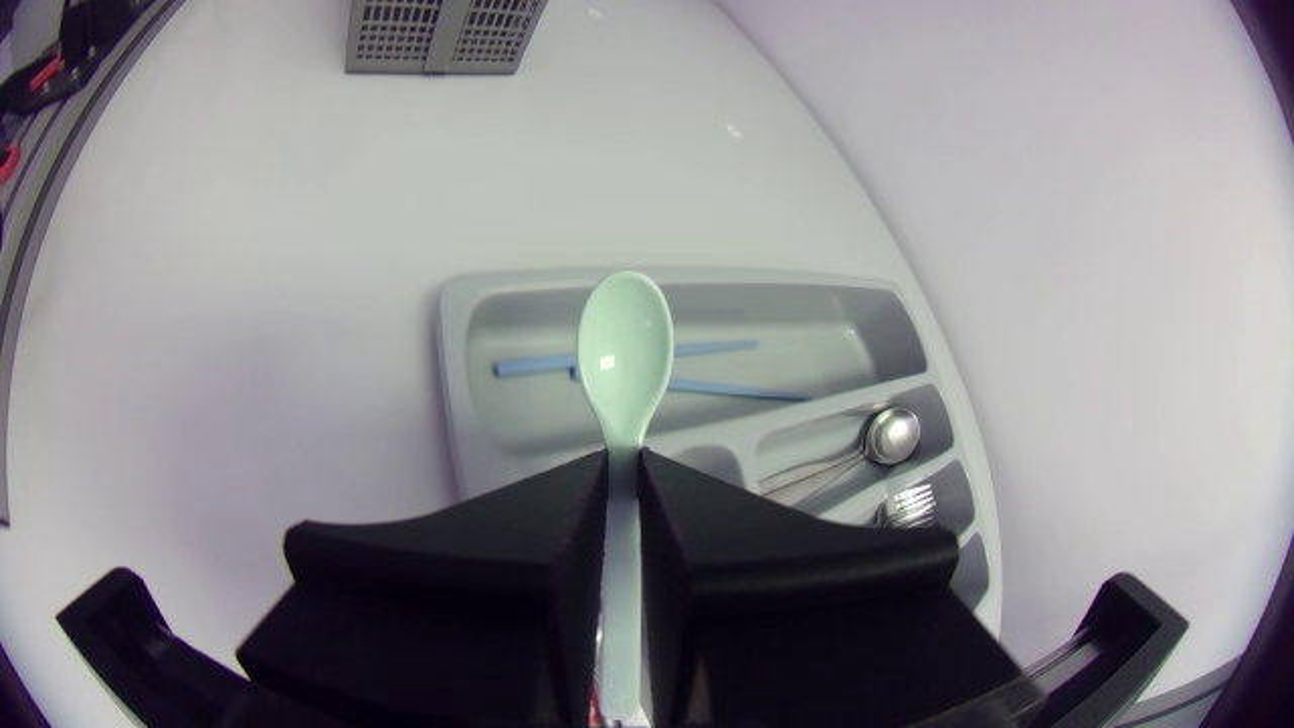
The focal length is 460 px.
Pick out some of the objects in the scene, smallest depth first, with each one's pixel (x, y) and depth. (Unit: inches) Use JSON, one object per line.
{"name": "blue chopstick", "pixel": [536, 365], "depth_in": 8.8}
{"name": "gray plastic basket", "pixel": [468, 37], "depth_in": 10.6}
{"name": "metal fork", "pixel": [914, 506], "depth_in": 11.5}
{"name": "metal spoon", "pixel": [890, 437], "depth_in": 12.1}
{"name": "gray cutlery tray", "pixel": [856, 348], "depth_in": 14.6}

